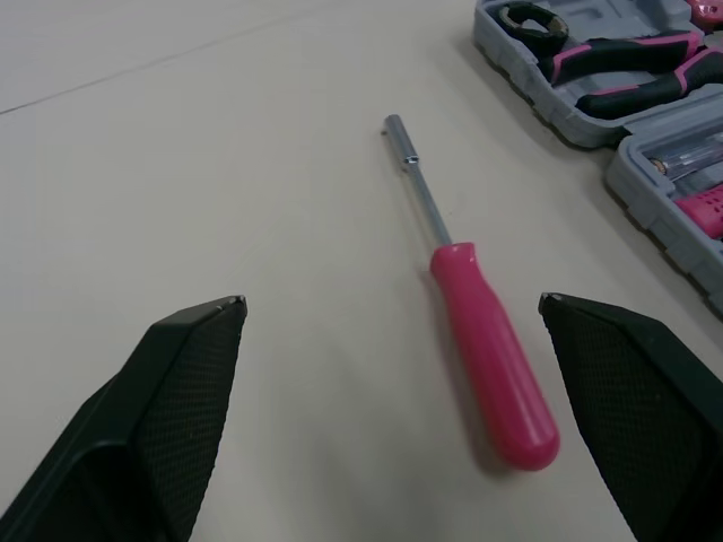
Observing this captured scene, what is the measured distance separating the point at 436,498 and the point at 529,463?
0.106 ft

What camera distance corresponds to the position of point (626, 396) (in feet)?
0.23

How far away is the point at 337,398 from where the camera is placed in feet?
0.54

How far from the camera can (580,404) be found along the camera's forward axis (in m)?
0.09

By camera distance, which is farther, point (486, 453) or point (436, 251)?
point (436, 251)

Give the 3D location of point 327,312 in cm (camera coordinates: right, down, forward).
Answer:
(-1.4, 1.7, 18.3)

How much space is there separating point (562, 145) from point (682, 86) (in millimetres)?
73

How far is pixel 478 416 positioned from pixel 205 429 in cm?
11.3

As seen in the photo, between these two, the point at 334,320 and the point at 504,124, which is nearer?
the point at 334,320

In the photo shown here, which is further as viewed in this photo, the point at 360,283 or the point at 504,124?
the point at 504,124

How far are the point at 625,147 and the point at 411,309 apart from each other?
0.13 meters

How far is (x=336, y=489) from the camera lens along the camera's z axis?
0.15 meters

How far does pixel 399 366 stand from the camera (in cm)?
17.1

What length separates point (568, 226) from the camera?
208 mm

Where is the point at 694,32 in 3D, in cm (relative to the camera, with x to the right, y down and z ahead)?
(20.1, -14.4, 26.7)

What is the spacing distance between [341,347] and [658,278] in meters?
0.14

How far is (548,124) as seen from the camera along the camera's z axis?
0.803 feet

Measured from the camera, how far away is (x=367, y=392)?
0.17 meters

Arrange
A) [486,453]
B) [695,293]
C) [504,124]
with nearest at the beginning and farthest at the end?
[486,453] < [695,293] < [504,124]

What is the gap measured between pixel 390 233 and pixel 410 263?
0.02 meters

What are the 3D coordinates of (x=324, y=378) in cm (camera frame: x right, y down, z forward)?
(-1.4, 4.1, 16.7)

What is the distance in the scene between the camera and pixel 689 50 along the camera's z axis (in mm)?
260

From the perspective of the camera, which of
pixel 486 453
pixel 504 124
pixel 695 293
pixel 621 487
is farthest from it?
pixel 504 124
